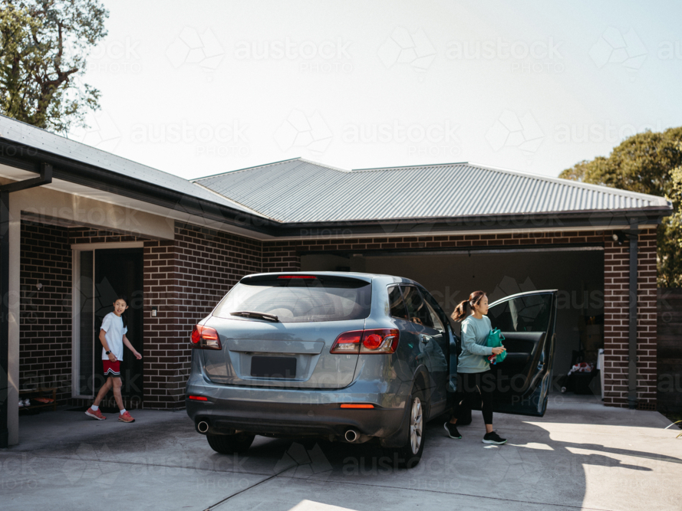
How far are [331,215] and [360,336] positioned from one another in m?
5.66

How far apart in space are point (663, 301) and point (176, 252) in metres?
7.03

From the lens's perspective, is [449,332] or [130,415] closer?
[449,332]

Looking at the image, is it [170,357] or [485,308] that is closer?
[485,308]

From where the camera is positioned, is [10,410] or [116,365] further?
[116,365]

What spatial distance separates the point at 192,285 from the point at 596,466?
5654 millimetres

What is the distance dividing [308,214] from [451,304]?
6.62m

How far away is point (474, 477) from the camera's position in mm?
4693

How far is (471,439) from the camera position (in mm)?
6205

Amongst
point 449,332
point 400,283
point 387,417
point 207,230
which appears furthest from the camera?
point 207,230

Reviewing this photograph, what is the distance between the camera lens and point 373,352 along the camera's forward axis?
14.4 ft

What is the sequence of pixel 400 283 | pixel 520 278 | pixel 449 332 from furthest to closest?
1. pixel 520 278
2. pixel 449 332
3. pixel 400 283

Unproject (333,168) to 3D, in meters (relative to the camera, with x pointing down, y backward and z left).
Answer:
(-2.14, -14.92, 0.19)

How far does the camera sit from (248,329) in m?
4.58

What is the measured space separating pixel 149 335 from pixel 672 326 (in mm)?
7433

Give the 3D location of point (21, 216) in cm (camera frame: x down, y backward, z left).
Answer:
(-39, -619, 323)

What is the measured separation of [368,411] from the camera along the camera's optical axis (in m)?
4.30

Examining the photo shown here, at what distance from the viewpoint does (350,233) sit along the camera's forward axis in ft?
31.0

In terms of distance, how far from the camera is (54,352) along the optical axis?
8671mm

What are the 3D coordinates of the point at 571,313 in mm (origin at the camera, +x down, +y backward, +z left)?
(1417, -14554, -5594)

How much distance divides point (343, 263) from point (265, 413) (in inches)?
393

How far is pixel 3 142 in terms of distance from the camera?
4976mm

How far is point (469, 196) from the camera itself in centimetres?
1031
